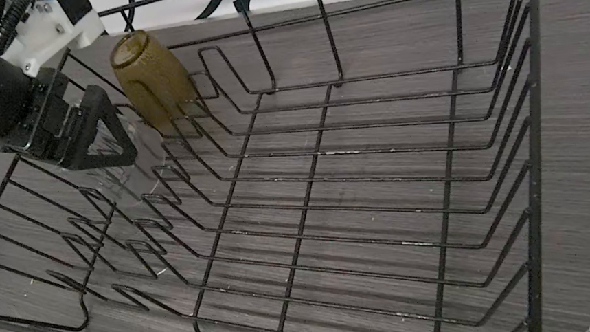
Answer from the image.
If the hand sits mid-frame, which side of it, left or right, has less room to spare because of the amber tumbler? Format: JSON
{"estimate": "left"}
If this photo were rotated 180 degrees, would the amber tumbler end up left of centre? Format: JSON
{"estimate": "no"}
